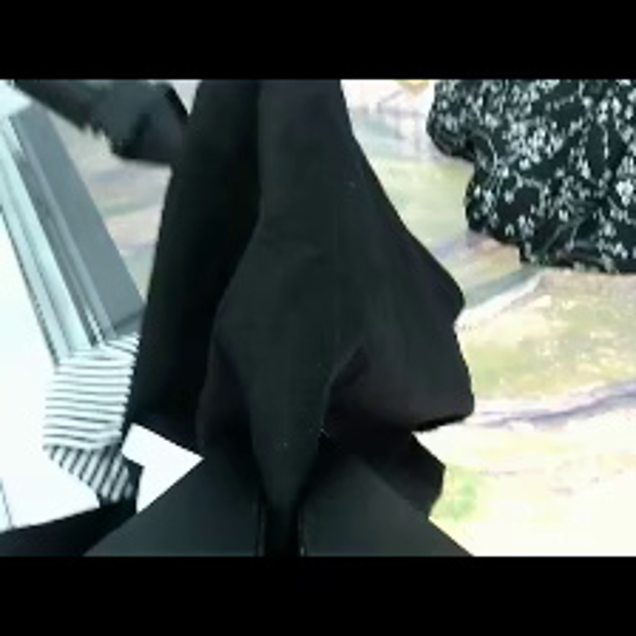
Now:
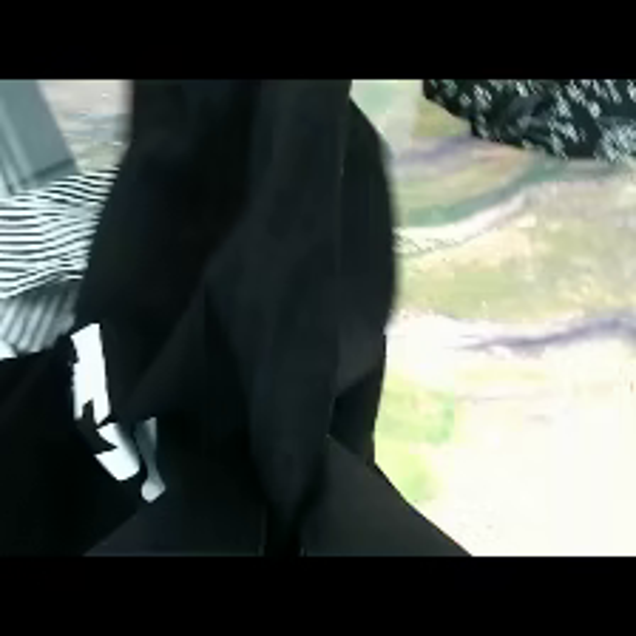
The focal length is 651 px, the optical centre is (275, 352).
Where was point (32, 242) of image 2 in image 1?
[111, 394]
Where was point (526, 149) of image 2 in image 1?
[576, 269]
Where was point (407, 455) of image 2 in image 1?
hidden
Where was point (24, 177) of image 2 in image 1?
[105, 329]
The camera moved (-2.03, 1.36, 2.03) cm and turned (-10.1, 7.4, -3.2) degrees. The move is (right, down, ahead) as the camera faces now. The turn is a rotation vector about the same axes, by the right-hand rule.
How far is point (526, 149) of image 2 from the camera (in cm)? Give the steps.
Same point in image 1: (576, 269)
Lens distortion: small
Without the rotation = (576, 269) rotated by (10.1, -7.4, 3.2) degrees = (495, 170)
Parallax in x = 495 − 526 = -31 px
Pixels from centre = 495 − 275 = 220 px
Depth = (focal length × move right − pixels from centre × move ahead) / parallax = (651 × (-2.03) − 220 × 2.03) / (-31) = (-1321.53 − 446.6) / (-31) = -1768.13 / (-31) = 57.0 cm
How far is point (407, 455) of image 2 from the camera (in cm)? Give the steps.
Same point in image 1: hidden, so can't triangulate
Depth by eye ≈ 48.1 cm
